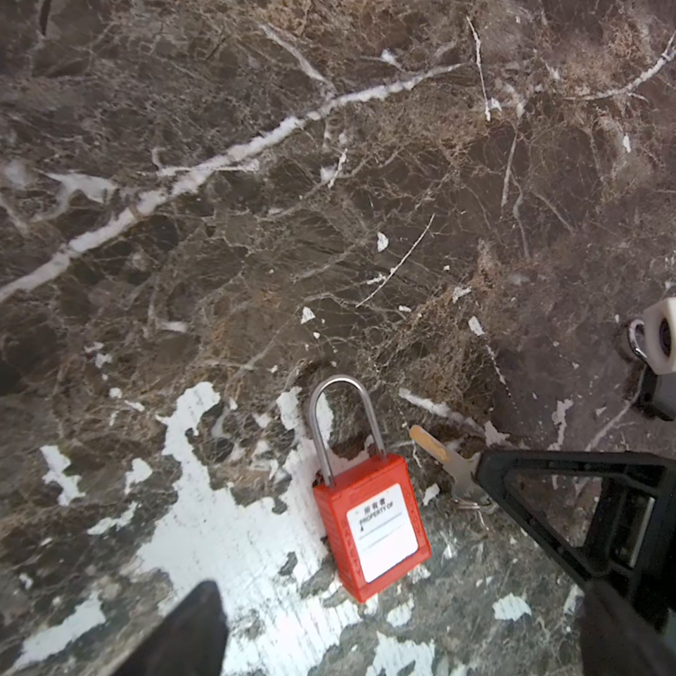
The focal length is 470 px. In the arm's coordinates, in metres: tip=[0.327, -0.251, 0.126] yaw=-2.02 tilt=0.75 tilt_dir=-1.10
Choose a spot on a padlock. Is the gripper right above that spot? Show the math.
Padlock: pixel (372, 531)
Where the gripper would land: (252, 499)
Error right in the image ≈ 0.046 m
Error up in the image ≈ -0.013 m
Image right, in the arm's axes = (cos(yaw), sin(yaw)) = (cos(-2.02), sin(-2.02)) = (-0.434, -0.901)
Image up, in the arm's axes = (-sin(yaw), cos(yaw)) = (0.901, -0.434)
Move = error right × image right + error up × image up = 0.046 × (-0.434, -0.901) + (-0.013) × (0.901, -0.434) = (-0.032, -0.036) m
Target = tip + move = (0.327, -0.251) + (-0.032, -0.036) = (0.295, -0.287) m
Length of the move = √((-0.032)² + (-0.036)²) = 0.048 m
Lined up (within 0.02 m)? 0.048 ≥ 0.02, so no
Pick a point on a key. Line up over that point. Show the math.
Key: pixel (439, 454)
Where the gripper would land: (252, 499)
Error right in the image ≈ 0.093 m
Error up in the image ≈ 0.012 m
Image right, in the arm's axes = (cos(yaw), sin(yaw)) = (cos(-2.02), sin(-2.02)) = (-0.434, -0.901)
Image up, in the arm's axes = (-sin(yaw), cos(yaw)) = (0.901, -0.434)
Move = error right × image right + error up × image up = 0.093 × (-0.434, -0.901) + 0.012 × (0.901, -0.434) = (-0.030, -0.089) m
Target = tip + move = (0.327, -0.251) + (-0.030, -0.089) = (0.297, -0.340) m
Length of the move = √((-0.030)² + (-0.089)²) = 0.094 m
Lined up before the move (within 0.02 m)? 0.094 ≥ 0.02, so no
